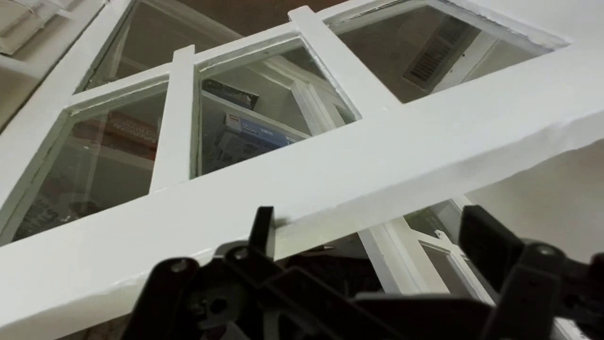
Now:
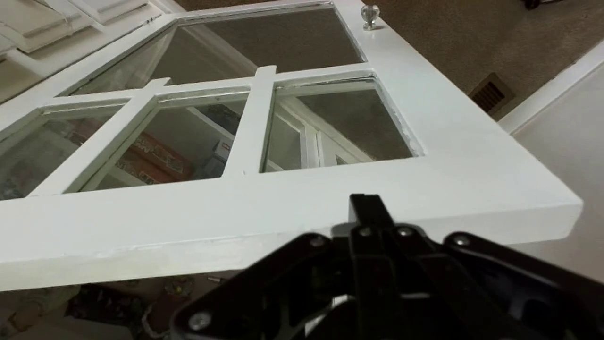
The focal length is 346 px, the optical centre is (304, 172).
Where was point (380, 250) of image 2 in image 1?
on the gripper
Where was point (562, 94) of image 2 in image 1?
out of view
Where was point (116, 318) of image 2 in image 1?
hidden
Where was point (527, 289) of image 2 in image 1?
on the gripper
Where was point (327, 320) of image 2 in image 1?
on the gripper
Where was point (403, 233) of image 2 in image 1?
on the gripper
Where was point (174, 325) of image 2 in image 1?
on the gripper
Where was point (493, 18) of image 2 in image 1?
out of view
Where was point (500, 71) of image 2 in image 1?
out of view
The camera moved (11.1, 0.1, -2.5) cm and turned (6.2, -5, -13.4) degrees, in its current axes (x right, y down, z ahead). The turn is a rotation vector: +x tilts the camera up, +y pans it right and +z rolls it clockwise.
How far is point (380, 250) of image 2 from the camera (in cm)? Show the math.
Same point in image 1: it moves with the camera, so can't triangulate
Depth by eye ≈ 11.6 cm
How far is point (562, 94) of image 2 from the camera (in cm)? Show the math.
Same point in image 1: out of view, so can't triangulate
Depth by eye ≈ 106.0 cm
